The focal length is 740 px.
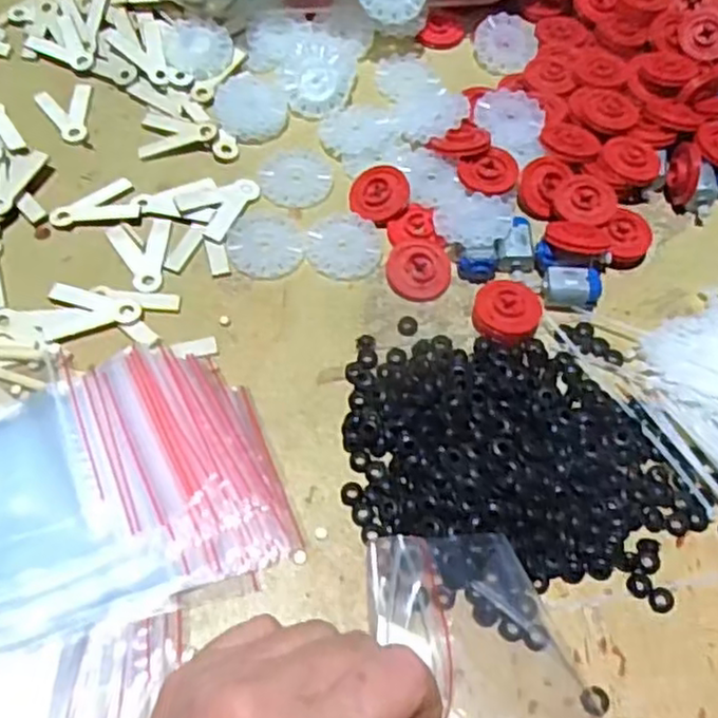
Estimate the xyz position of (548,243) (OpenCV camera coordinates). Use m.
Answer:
(0.096, -0.058, 0.375)

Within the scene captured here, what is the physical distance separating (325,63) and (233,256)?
0.441 feet

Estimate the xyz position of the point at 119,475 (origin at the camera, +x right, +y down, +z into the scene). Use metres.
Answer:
(-0.099, 0.048, 0.307)

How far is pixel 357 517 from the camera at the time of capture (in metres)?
0.313

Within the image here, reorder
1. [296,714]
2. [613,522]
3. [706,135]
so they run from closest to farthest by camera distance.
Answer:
[296,714] → [613,522] → [706,135]

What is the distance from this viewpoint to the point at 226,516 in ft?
0.990

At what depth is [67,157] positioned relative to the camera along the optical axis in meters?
0.404

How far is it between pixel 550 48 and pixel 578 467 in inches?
11.08

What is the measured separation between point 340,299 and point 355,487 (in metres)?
0.099

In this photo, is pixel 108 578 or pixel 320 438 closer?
pixel 108 578

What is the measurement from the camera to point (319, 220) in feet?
1.287

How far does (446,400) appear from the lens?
0.325 meters

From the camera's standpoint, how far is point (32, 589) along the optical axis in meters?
0.286

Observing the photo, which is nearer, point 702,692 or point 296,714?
point 296,714

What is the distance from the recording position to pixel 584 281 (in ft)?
1.193

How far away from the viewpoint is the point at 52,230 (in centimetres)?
38.0

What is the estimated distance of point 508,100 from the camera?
1.392 feet

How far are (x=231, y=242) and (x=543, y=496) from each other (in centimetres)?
19.8

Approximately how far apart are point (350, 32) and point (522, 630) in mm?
357

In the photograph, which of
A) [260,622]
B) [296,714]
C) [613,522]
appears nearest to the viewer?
[296,714]

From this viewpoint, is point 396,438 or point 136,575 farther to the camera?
point 396,438

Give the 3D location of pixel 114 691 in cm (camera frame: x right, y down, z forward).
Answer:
(-9.0, 12.2, 27.4)

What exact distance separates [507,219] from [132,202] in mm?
196
